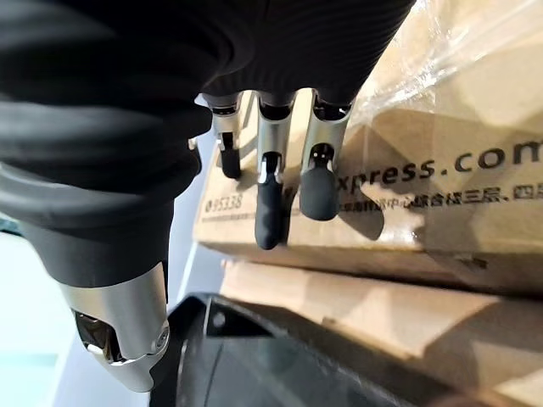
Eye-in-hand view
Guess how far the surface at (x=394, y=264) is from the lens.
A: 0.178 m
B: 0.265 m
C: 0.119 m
C
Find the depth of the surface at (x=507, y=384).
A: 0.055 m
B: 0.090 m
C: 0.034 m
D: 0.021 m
B
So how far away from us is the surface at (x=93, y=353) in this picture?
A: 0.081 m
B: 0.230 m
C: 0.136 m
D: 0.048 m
A
